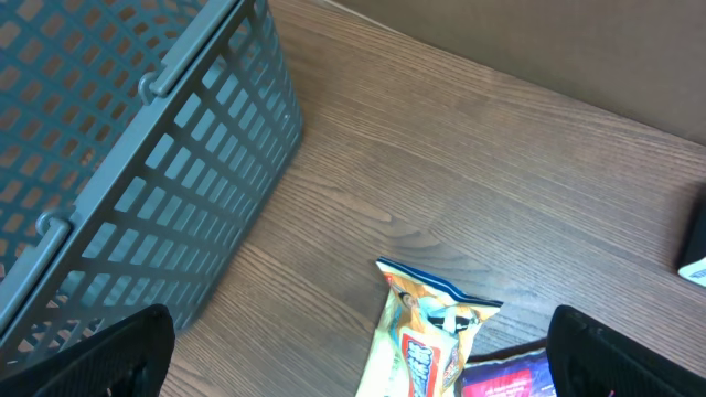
**Report the distance the yellow bag at pixel (432, 318) lies ahead of the fingertips along the gripper's heading. In centimetres, please.**
About 18.7 cm, forward only.

**Relative to my fingertips, how far to the side is the yellow bag at pixel (432, 318)? In centimetres, please.**
It's 7.6 cm right.

